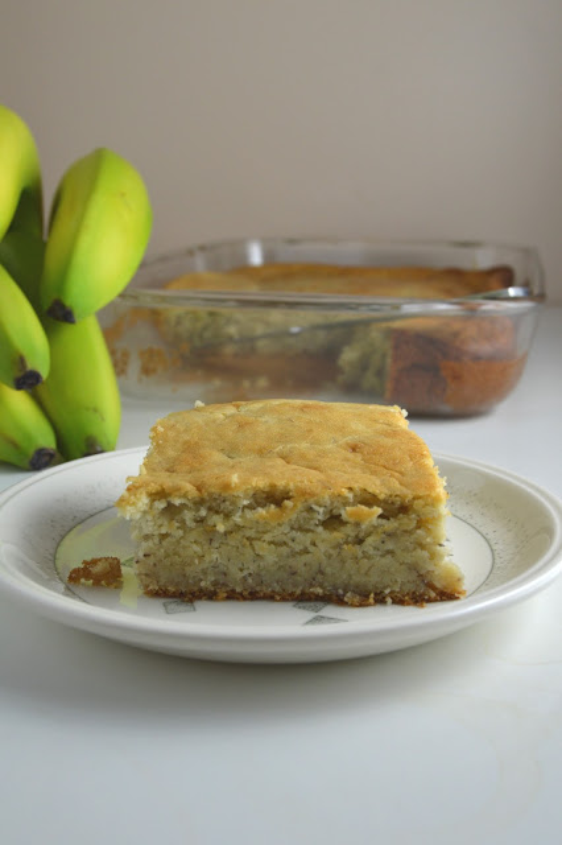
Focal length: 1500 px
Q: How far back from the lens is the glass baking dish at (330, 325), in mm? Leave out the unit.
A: 615
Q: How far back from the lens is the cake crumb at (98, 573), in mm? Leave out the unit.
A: 448
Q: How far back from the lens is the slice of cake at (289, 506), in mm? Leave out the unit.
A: 438
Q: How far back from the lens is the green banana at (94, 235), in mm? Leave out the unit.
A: 555
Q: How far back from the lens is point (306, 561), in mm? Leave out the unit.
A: 443
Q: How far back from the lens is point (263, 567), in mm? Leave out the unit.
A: 445
